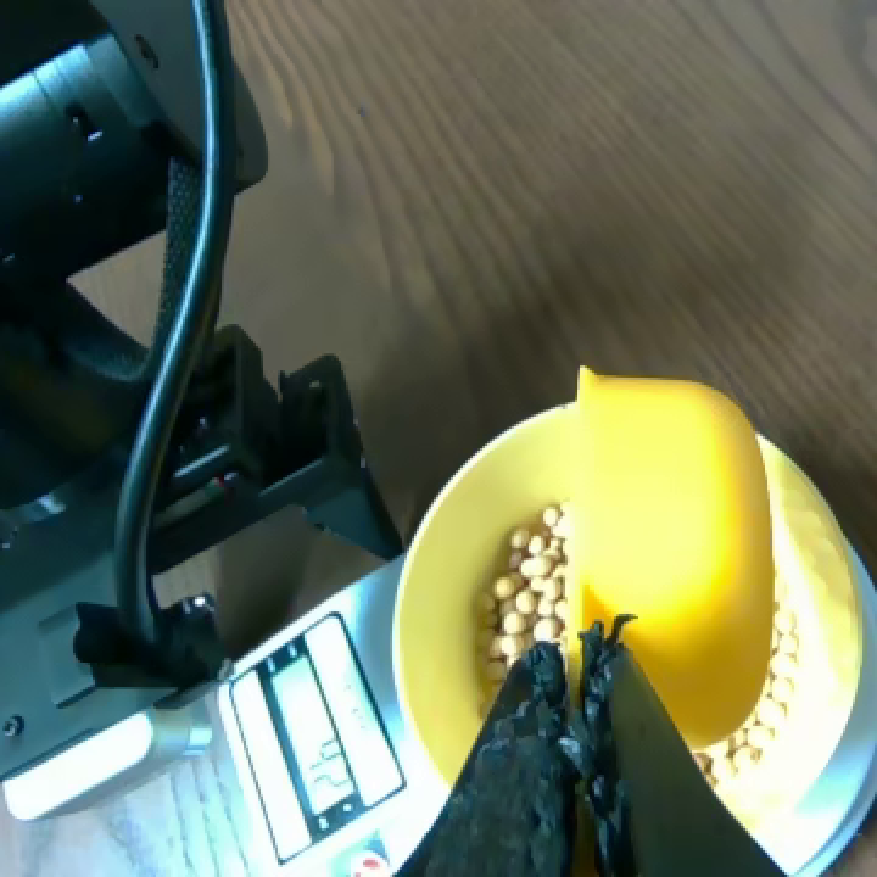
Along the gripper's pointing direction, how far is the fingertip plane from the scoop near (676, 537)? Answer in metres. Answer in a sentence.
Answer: Along the gripper's pointing direction, the scoop near (676, 537) lies ahead of the fingertips by 0.020 metres.
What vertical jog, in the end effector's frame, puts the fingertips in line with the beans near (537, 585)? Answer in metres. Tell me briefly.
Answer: Move the gripper 0.072 metres down.
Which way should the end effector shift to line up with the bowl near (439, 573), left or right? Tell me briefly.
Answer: The bowl near (439, 573) is positioned to the gripper's left.
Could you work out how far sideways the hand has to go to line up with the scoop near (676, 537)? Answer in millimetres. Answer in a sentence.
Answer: The lateral move that lines the hand up with the scoop near (676, 537) is 17 millimetres to the right.
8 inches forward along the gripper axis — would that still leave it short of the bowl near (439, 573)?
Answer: No
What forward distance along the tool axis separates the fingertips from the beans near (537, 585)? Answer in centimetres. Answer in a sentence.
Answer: The approach depth from the fingertips to the beans near (537, 585) is about 13.0 centimetres.
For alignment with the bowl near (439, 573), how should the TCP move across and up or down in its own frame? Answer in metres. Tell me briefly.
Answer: Shift 0.032 metres to the left and 0.059 metres down.
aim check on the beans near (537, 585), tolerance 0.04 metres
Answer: No
